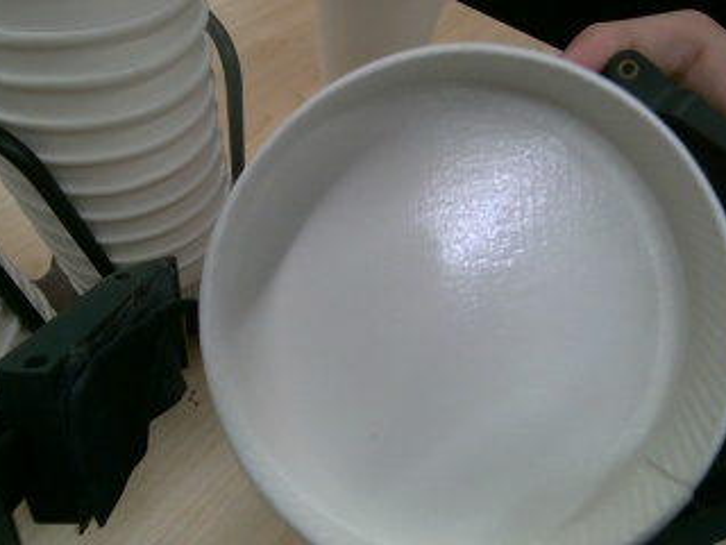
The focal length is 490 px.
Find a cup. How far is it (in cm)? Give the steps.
Position in the image: (370, 28)
Edge pixels: (321, 42), (427, 42)
Apparent size = 427 − 321 = 106 px
Real size ≈ 6.5 cm
Distance = focal length × real size / apparent size = 490 × 6.5 / 106 = 30.0 cm
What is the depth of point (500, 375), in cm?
7.5
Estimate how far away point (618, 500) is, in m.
0.067
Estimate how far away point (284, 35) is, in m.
0.415
